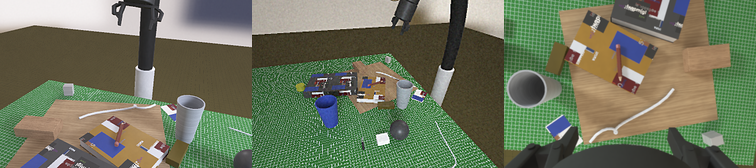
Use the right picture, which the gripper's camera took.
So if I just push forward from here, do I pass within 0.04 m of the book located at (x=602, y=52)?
no
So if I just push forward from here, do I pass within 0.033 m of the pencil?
yes
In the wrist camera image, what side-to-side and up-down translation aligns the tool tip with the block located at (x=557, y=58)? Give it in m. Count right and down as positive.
[-0.155, -0.015]
